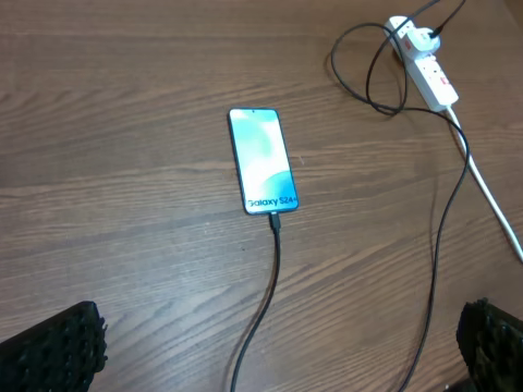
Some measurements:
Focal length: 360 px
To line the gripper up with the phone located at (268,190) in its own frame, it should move 0.9 centimetres left and 12.9 centimetres down.
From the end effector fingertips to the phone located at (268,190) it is 38.3 centimetres.
